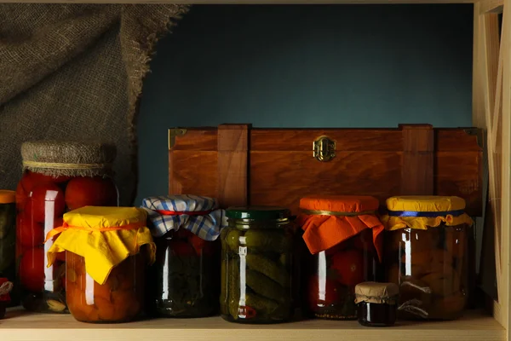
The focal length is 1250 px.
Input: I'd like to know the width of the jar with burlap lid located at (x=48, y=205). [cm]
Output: 13
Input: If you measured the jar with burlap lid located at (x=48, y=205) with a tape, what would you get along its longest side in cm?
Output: 22
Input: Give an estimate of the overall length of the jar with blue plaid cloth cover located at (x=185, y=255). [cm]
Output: 15
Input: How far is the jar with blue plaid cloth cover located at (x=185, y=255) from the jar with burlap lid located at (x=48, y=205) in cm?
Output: 19
